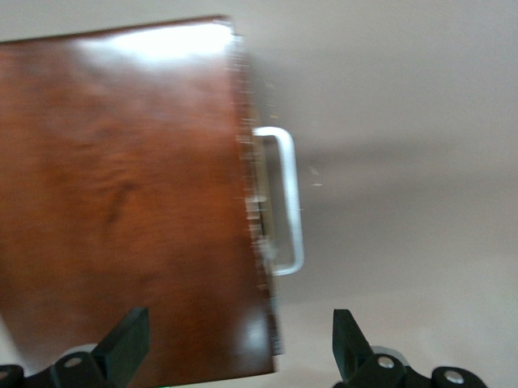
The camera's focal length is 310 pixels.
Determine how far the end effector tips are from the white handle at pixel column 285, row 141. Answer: The fingertips are 203 mm from the white handle at pixel column 285, row 141.
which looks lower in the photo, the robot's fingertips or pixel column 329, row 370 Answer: In the photo, pixel column 329, row 370 appears lower than the robot's fingertips.
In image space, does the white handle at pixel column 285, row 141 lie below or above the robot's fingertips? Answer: The white handle at pixel column 285, row 141 appears above the robot's fingertips in the picture.
